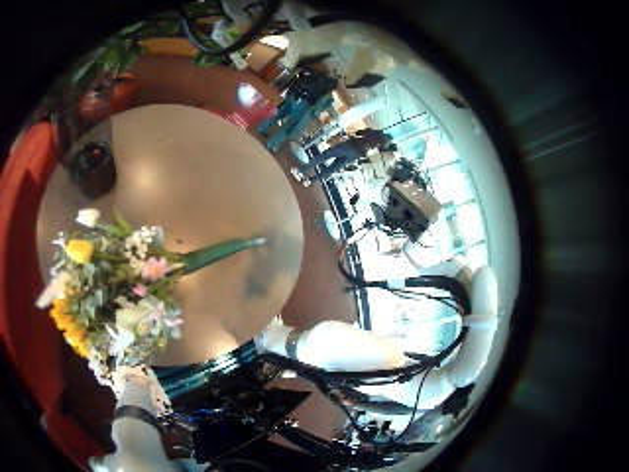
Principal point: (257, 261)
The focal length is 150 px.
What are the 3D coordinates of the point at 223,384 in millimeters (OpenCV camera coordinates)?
(-101, 372, 357)

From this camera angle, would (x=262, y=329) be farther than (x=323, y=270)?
No

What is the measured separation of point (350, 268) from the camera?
2.898 m

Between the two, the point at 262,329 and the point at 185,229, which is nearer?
the point at 185,229

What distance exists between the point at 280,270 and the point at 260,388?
0.439 m

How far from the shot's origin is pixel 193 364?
34.0 centimetres

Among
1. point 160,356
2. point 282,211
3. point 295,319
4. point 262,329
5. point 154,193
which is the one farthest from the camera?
point 295,319

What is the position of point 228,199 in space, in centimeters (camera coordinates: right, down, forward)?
(-8.3, -19.0, 42.3)

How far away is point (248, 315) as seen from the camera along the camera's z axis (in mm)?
391

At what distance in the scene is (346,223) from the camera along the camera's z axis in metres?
2.838

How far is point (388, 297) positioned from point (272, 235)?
137.11 inches

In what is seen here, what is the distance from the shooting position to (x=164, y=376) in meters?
0.283

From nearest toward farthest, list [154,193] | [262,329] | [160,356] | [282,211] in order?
[160,356] → [154,193] → [262,329] → [282,211]

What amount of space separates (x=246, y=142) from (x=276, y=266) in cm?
55.0

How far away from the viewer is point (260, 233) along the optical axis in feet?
1.544

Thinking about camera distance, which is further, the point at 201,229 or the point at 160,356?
the point at 201,229

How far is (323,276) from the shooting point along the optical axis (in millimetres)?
2154

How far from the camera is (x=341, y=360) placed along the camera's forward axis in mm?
209

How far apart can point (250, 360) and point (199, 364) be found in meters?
0.173

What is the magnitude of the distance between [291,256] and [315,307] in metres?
1.635

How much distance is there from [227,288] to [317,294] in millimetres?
1890

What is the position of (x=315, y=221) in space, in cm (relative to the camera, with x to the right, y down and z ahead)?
(102.2, -70.3, 239.0)

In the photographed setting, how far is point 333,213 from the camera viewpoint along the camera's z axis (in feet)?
10.061
